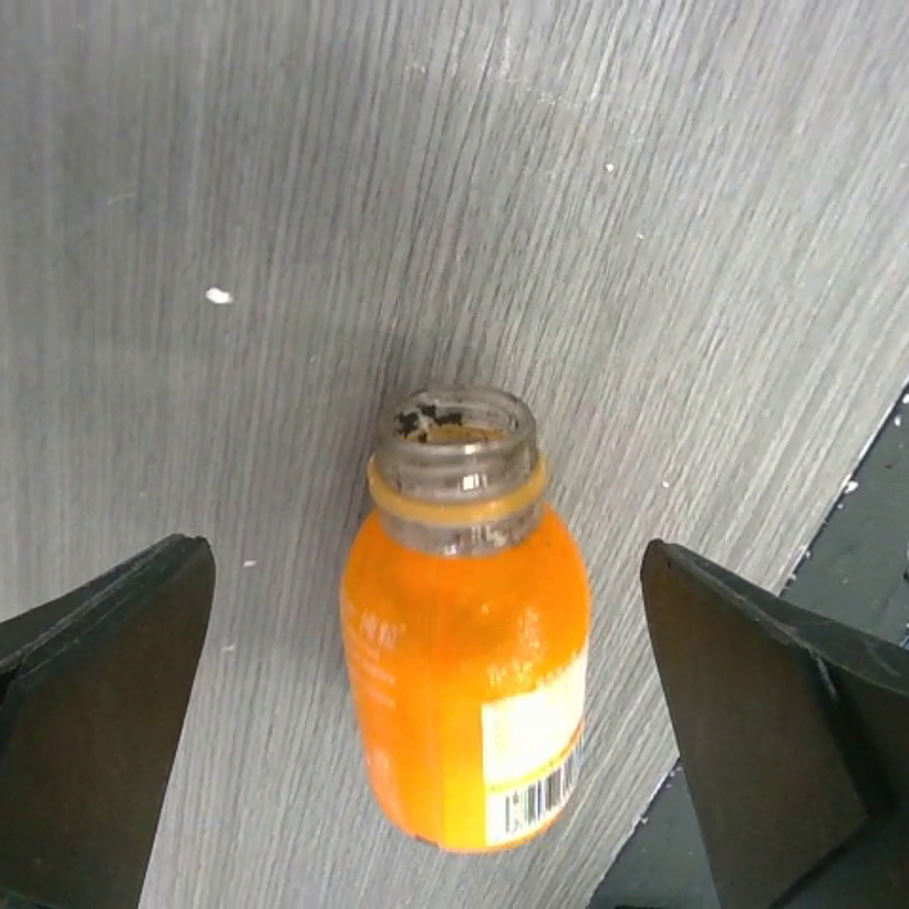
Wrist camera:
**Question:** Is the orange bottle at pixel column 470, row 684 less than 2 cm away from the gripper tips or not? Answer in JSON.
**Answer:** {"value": false}

